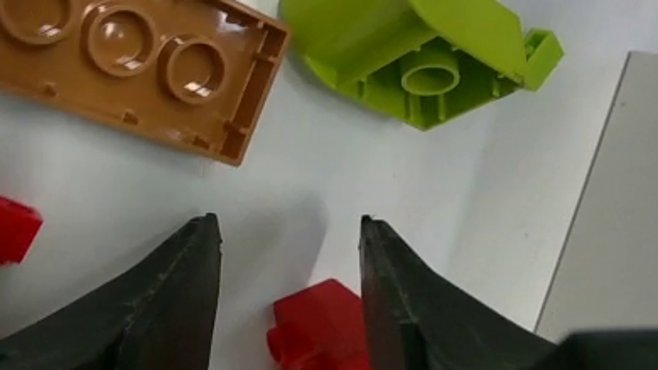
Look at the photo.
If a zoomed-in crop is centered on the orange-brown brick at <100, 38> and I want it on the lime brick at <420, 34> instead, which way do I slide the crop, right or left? right
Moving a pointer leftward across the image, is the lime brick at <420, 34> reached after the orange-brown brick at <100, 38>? no
